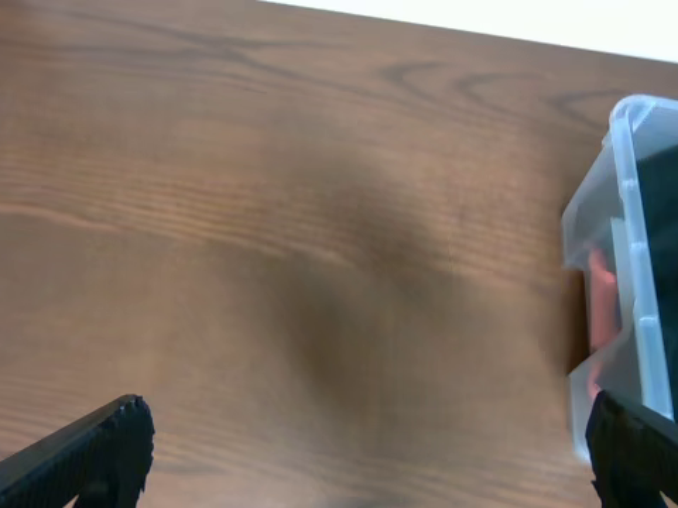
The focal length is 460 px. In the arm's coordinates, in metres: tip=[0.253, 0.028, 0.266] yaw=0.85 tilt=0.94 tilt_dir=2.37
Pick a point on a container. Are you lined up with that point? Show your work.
Container: pixel (654, 122)
Where the gripper would land if lowered straight down: (327, 473)
Offset right in the image ≈ 0.239 m
Offset up in the image ≈ 0.243 m
Image right, in the arm's axes = (cos(yaw), sin(yaw)) = (cos(0.85), sin(0.85)) = (0.660, 0.751)
Image up, in the arm's axes = (-sin(yaw), cos(yaw)) = (-0.751, 0.660)
Move = offset right × image right + offset up × image up = 0.239 × (0.660, 0.751) + 0.243 × (-0.751, 0.660) = (-0.025, 0.340) m
Goal = tip + move = (0.253, 0.028) + (-0.025, 0.340) = (0.228, 0.368) m
Length of the move = √((-0.025)² + 0.340²) = 0.341 m
Lined up (within 0.02 m)? 0.341 ≥ 0.02, so no
